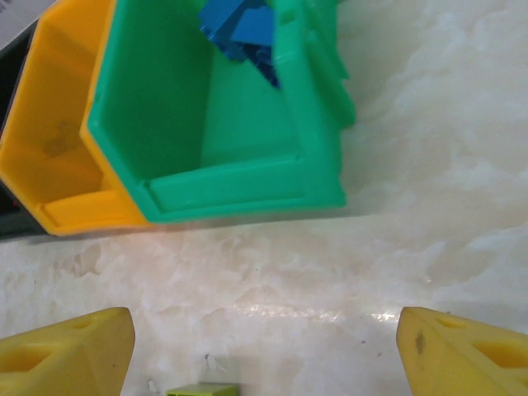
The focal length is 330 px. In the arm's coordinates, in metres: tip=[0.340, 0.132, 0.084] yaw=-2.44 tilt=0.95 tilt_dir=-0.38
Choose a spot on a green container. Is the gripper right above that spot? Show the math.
Green container: at (200, 139)
Where the gripper would land: (351, 322)
Error right in the picture ≈ -0.092 m
Error up in the picture ≈ 0.122 m
Picture right, in the arm's axes = (cos(yaw), sin(yaw)) = (cos(-2.44), sin(-2.44)) = (-0.764, -0.645)
Picture up, in the arm's axes = (-sin(yaw), cos(yaw)) = (0.645, -0.764)
Move = error right * picture right + error up * picture up = -0.092 * (-0.764, -0.645) + 0.122 * (0.645, -0.764) = (0.149, -0.034) m
Goal = tip + move = (0.340, 0.132) + (0.149, -0.034) = (0.489, 0.098) m
Length of the move = sqrt(0.149^2 + (-0.034)^2) = 0.153 m
Lined up (within 0.02 m)? 0.153 >= 0.02, so no
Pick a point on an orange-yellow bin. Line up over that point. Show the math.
Orange-yellow bin: at (76, 22)
Where the gripper would land: (351, 322)
Error right in the picture ≈ -0.178 m
Error up in the picture ≈ 0.228 m
Picture right, in the arm's axes = (cos(yaw), sin(yaw)) = (cos(-2.44), sin(-2.44)) = (-0.764, -0.645)
Picture up, in the arm's axes = (-sin(yaw), cos(yaw)) = (0.645, -0.764)
Move = error right * picture right + error up * picture up = -0.178 * (-0.764, -0.645) + 0.228 * (0.645, -0.764) = (0.283, -0.059) m
Goal = tip + move = (0.340, 0.132) + (0.283, -0.059) = (0.623, 0.073) m
Length of the move = sqrt(0.283^2 + (-0.059)^2) = 0.289 m
Lined up to begin with (within 0.02 m)? 0.289 >= 0.02, so no
